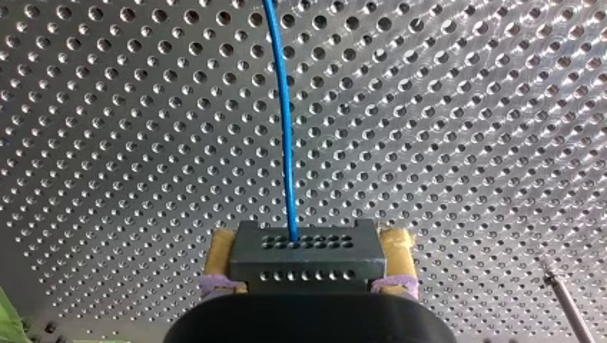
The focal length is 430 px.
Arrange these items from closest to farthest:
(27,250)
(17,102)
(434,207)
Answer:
1. (17,102)
2. (434,207)
3. (27,250)

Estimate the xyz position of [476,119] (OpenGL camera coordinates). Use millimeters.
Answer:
(122, 46, -309)

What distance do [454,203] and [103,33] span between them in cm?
28.9

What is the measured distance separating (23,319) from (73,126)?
0.294m

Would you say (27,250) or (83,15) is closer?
(83,15)

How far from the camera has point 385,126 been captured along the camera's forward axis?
31.5 centimetres

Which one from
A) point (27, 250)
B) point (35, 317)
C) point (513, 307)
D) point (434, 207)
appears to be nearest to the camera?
point (434, 207)

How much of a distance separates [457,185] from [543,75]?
0.331 ft

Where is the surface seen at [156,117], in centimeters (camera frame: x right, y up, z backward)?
(-10.9, 4.8, -31.6)

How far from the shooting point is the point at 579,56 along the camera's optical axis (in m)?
0.278

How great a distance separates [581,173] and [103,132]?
36.8cm

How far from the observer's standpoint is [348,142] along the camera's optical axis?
324 millimetres

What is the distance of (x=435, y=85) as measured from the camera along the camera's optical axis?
296mm

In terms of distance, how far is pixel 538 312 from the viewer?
0.450 metres

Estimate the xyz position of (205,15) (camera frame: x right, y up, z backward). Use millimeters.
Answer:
(-62, 105, -269)

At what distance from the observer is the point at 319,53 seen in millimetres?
285

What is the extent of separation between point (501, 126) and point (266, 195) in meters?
0.188

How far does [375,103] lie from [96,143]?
0.213 m

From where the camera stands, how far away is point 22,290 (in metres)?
0.452

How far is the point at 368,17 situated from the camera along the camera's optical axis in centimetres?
26.7

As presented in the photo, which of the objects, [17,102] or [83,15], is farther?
[17,102]

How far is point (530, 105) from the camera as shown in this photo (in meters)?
0.301
